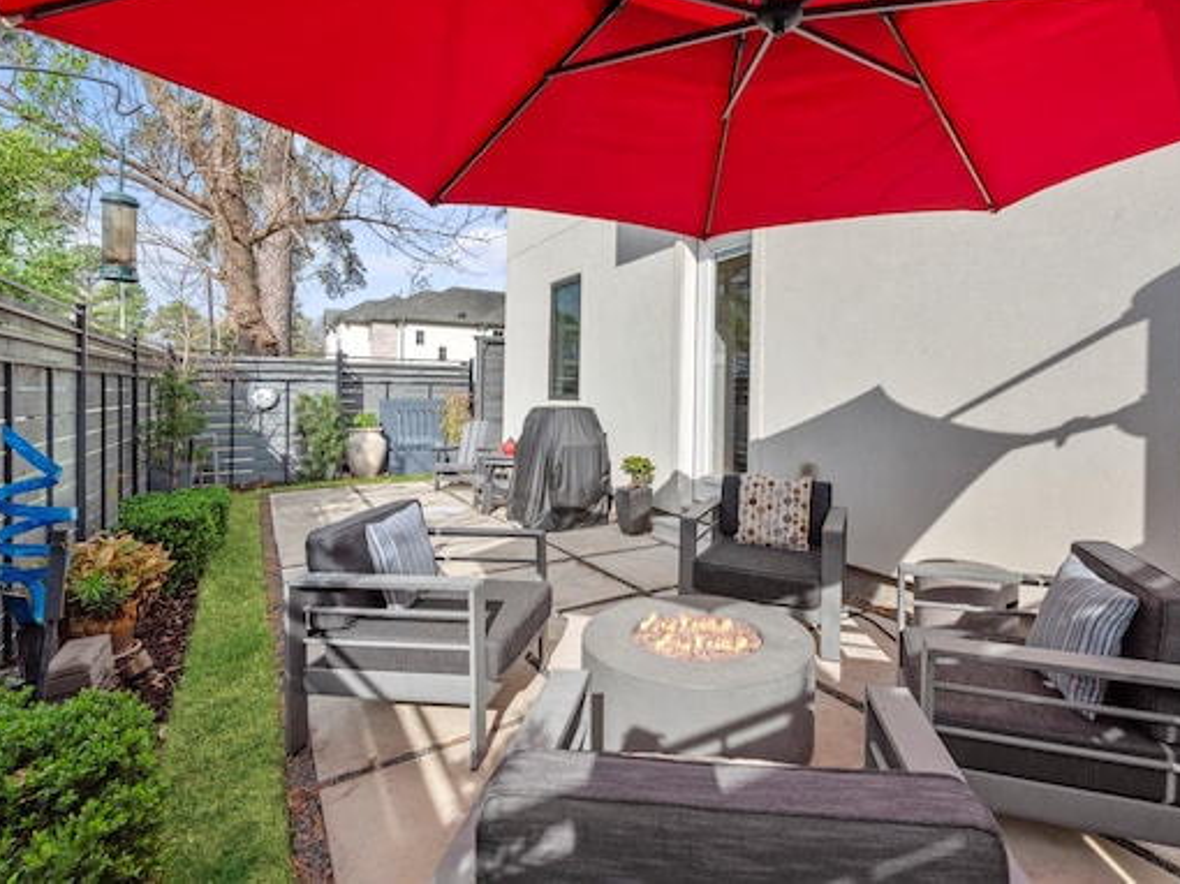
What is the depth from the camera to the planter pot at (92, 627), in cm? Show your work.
Edge pixels: (65, 634), (139, 611)
Physical span across the view: about 41.7 cm
Apparent span = sqrt((139 - 65)^2 + (634 - 611)^2) = 77 px
Focal length: about 620 px
Depth = focal length * physical span / apparent span = 620 * 41.7 / 77 = 335.8 cm
